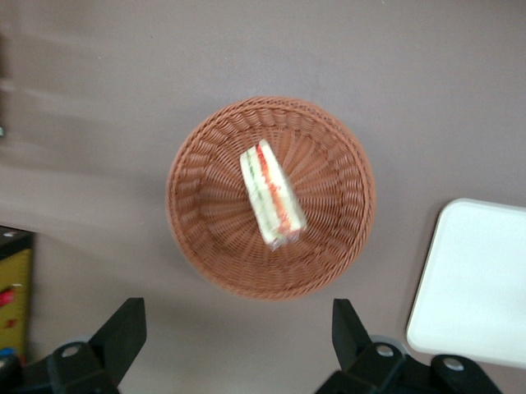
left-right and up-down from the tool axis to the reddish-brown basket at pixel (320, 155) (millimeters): 97 right, then 67 up
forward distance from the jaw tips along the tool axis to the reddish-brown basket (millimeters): 325
